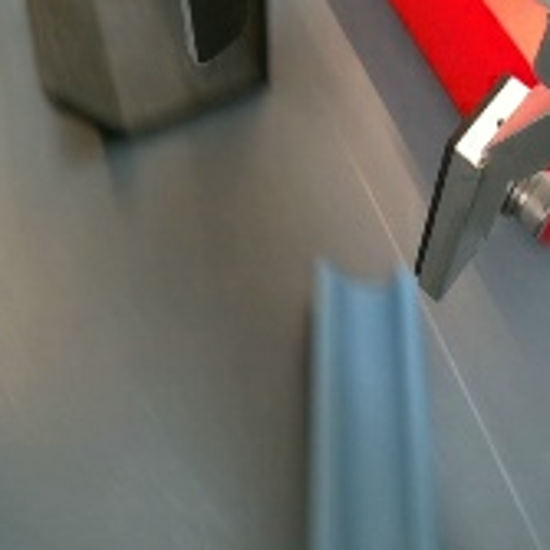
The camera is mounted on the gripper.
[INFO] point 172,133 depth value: 25.9cm
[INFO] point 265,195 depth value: 24.4cm
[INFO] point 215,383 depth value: 20.9cm
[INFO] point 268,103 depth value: 26.6cm
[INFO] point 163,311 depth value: 22.1cm
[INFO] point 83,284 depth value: 22.7cm
